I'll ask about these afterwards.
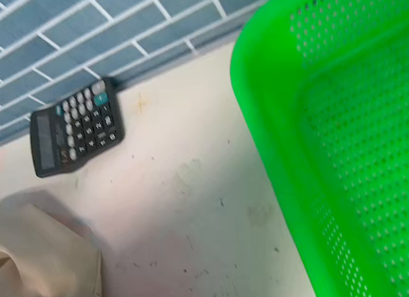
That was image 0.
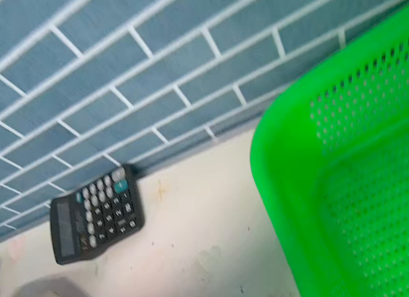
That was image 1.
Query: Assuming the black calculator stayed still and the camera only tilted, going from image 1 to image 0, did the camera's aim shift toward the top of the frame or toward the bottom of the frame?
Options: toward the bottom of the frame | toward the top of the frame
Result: toward the bottom of the frame
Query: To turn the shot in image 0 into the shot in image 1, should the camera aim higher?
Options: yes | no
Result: yes
